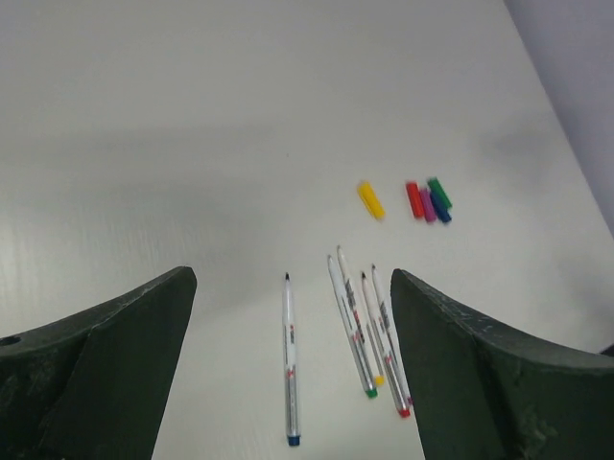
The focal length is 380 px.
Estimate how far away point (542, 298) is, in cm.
48.7
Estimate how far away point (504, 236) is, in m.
0.491
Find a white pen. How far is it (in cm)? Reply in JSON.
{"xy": [293, 430], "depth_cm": 28.6}
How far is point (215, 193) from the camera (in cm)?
32.5
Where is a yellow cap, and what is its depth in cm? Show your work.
Pixel: (366, 192)
Opposite edges: (360, 182), (380, 218)
Span in the image = sqrt((380 - 360)^2 + (218 - 182)^2) = 41 px
Real span ≈ 4.4 cm
Depth = focal length * real span / span in the image = 380 * 4.4 / 41 = 40.8 cm
